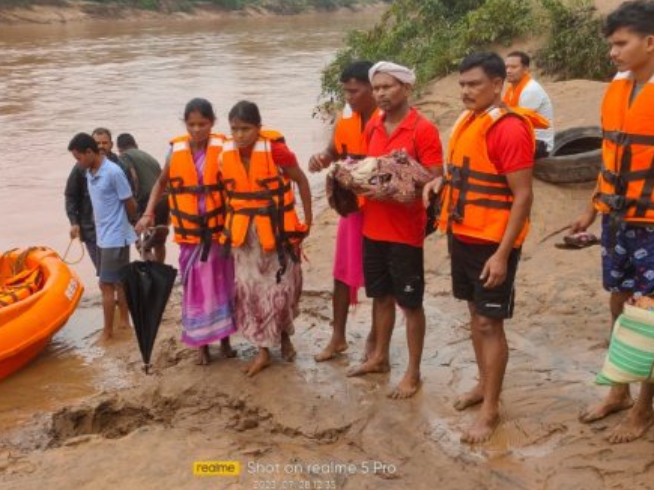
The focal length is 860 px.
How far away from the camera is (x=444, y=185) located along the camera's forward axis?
372cm

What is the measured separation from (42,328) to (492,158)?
3.49 meters

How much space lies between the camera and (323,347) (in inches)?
200

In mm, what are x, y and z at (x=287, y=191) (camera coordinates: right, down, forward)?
(-207, -281, 4515)

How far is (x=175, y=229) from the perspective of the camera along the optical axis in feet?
15.4

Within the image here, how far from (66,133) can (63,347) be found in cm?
961

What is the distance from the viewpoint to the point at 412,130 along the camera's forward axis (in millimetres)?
3918

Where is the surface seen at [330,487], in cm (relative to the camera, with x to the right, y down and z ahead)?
(1, 97, 343)

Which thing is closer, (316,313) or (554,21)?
(316,313)

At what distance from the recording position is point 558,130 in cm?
866

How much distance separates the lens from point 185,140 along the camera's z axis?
453cm

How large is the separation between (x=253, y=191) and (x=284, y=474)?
5.07ft

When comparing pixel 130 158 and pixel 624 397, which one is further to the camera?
pixel 130 158

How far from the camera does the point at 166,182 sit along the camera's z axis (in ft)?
15.5

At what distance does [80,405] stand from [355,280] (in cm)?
165

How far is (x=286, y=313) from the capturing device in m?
4.70

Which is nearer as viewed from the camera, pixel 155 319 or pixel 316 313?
pixel 155 319

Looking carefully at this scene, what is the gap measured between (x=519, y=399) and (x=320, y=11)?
181 feet

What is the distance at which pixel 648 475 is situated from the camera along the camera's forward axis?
3.22m

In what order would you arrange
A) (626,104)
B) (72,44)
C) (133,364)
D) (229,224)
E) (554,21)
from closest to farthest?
(626,104), (229,224), (133,364), (554,21), (72,44)

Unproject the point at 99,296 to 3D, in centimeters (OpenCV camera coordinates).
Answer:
(-193, 44, 725)

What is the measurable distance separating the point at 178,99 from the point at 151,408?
14980 mm

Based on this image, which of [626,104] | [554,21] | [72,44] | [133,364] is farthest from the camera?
[72,44]
